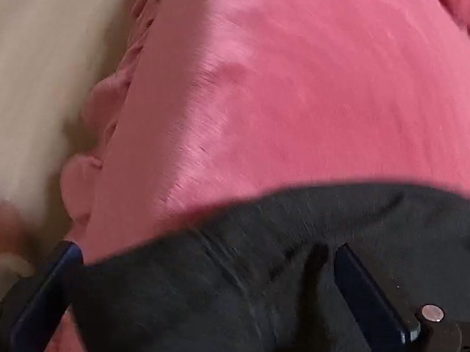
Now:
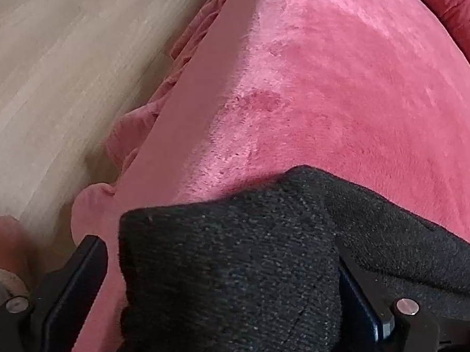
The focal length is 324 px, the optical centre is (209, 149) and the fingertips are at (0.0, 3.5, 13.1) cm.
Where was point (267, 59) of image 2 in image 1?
[230, 29]
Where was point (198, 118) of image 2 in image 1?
[169, 94]
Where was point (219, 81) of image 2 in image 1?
[184, 56]
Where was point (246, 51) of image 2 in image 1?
[208, 21]
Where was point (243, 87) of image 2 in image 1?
[209, 61]
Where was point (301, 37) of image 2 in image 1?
[261, 3]
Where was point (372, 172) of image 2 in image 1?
[337, 127]
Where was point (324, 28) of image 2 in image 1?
out of view
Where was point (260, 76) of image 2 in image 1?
[224, 48]
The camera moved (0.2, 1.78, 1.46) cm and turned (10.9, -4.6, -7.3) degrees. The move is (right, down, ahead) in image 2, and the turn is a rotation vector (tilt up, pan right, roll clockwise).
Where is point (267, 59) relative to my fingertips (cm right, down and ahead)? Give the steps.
In image 1: (230, 29)
Lens distortion: small
Without the rotation = (230, 29) rotated by (-10.9, 4.6, 7.3) degrees = (265, 99)
Shift in y = 99 - 59 = 40 px
Pixels from centre = 99 - 149 = -50 px
Depth = (focal length * move down - pixels from centre * move ahead) / shift = (324 * 1.78 - (-50) * 1.46) / 40 = (576.72 - (-73)) / 40 = 649.72 / 40 = 16.2 cm
Right of the camera ≈ 3.1 cm
Down from the camera ≈ -4.7 cm
Offset = (right, down, depth) - fingertips = (3.1, -4.7, 16.2) - (0.0, 3.5, 13.1) = (3.1, -8.2, 3.1) cm
If I closed now, would that point be between the fingertips? no
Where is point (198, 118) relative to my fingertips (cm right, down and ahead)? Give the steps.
In image 1: (169, 94)
Lens distortion: small
Without the rotation = (169, 94) rotated by (-10.9, 4.6, 7.3) degrees = (199, 153)
Shift in y = 153 - 118 = 35 px
Pixels from centre = 153 - 149 = 4 px
Depth = (focal length * move down - pixels from centre * move ahead) / shift = (324 * 1.78 - 4 * 1.46) / 35 = (576.72 - 5.84) / 35 = 570.88 / 35 = 16.3 cm
Right of the camera = (x - centre x) * depth / focal length = (198 - 209) * 16.3 / 324 = -0.6 cm
Down from the camera = (y - centre y) * depth / focal length = (118 - 149) * 16.3 / 324 = -1.6 cm
Offset = (right, down, depth) - fingertips = (-0.6, -1.6, 16.3) - (0.0, 3.5, 13.1) = (-0.6, -5.1, 3.2) cm
If I closed now, would that point be between the fingertips? no
